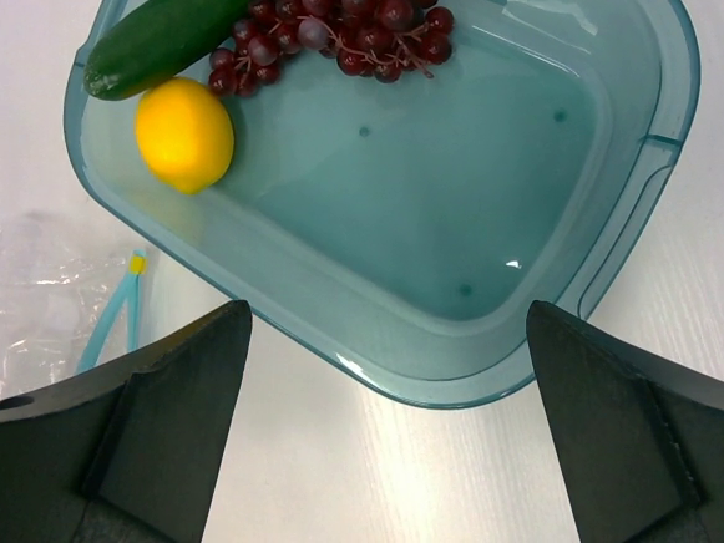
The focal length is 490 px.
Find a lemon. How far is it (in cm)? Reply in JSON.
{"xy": [183, 126], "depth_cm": 33.6}
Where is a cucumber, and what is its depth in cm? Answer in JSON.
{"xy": [186, 20], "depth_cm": 33.1}
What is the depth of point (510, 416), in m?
0.315
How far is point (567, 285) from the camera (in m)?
0.228
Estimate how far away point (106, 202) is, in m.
0.320
